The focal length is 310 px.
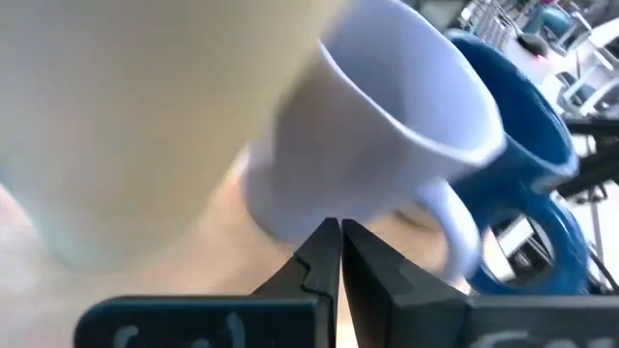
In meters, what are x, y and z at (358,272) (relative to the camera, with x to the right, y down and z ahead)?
(0.012, 0.024, 0.079)

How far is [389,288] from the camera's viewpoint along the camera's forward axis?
0.200 ft

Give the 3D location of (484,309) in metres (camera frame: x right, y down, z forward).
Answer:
(0.019, 0.015, 0.034)

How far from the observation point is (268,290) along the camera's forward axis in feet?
0.20

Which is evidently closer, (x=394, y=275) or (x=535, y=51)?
(x=394, y=275)

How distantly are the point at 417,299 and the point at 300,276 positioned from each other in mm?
23

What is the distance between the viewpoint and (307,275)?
6.5cm

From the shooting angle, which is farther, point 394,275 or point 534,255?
point 534,255

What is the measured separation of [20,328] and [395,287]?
0.26 m

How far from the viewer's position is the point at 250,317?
0.113ft

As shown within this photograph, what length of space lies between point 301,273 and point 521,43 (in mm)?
1168

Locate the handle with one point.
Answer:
(455, 224)

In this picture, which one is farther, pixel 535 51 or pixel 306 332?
pixel 535 51

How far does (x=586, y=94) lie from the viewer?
2.66 metres

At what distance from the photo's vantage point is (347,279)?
0.09 metres

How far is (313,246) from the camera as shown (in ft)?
0.26

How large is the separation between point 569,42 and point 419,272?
13.083ft

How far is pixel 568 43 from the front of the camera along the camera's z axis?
294.6 cm
